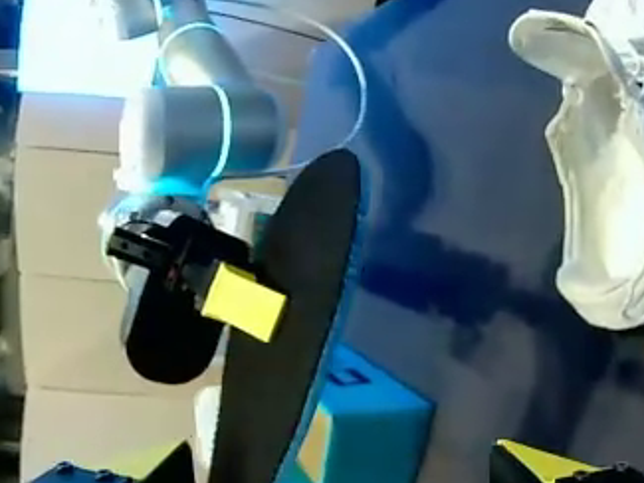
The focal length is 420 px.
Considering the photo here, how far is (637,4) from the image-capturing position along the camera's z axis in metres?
0.210

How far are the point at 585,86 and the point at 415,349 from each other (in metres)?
0.383

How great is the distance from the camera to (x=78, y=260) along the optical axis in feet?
7.081

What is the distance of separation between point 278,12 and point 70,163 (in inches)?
53.20

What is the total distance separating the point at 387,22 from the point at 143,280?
670 mm

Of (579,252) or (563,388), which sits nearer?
(579,252)

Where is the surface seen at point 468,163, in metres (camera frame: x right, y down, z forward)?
(0.175, -0.097, 0.479)

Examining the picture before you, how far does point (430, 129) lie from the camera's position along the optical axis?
1.819 feet

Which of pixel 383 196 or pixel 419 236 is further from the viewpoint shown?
pixel 383 196

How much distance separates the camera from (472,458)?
393mm

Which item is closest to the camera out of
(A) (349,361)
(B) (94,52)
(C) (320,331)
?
(C) (320,331)

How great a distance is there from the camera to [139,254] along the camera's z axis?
0.226 m

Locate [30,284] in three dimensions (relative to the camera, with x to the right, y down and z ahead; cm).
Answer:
(-177.6, 20.2, 209.6)

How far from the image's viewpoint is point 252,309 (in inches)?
6.96

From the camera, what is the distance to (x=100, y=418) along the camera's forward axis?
7.541 ft

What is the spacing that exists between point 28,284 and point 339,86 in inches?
89.18

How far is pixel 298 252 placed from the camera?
0.186 metres

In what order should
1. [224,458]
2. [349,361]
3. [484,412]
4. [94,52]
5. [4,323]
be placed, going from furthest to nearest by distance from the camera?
[4,323]
[94,52]
[349,361]
[484,412]
[224,458]

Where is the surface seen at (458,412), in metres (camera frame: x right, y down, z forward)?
(0.155, 0.192, 0.428)

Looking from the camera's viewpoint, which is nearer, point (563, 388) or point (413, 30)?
point (563, 388)

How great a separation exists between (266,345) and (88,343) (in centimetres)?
269.0

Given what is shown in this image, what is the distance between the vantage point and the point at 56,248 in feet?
6.826

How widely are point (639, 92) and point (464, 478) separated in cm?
41.8
